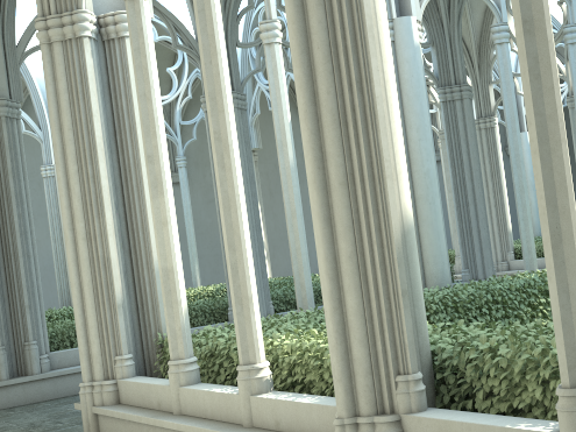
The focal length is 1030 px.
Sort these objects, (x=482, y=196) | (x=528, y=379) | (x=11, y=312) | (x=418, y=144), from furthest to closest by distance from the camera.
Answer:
(x=482, y=196)
(x=11, y=312)
(x=418, y=144)
(x=528, y=379)

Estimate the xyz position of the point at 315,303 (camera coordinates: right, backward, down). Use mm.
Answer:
(468, -17089, 1444)

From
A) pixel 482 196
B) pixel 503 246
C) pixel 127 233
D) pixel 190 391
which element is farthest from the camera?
pixel 503 246

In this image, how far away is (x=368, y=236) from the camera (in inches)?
233

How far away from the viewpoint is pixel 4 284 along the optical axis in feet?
46.5

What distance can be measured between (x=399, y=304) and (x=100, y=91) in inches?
203

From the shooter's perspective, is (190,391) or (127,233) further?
(127,233)

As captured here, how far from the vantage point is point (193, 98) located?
1176 inches

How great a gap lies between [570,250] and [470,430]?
121 cm

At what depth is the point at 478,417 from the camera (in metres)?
5.40

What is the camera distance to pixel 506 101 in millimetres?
12885

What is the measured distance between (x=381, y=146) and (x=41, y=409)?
8601 mm

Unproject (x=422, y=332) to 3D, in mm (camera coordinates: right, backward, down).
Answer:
(811, -6153, 700)

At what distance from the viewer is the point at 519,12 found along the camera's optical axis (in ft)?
15.4

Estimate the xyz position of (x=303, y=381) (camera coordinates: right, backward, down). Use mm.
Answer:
(120, -7968, 1274)

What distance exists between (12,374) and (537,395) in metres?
10.1

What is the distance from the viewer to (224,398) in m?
7.86

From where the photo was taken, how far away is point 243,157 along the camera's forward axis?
1598cm

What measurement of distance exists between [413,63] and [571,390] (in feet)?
25.1

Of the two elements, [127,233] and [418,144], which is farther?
[418,144]

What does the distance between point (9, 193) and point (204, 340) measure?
6003 millimetres

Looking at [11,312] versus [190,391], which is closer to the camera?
[190,391]

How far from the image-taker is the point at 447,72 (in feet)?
60.0
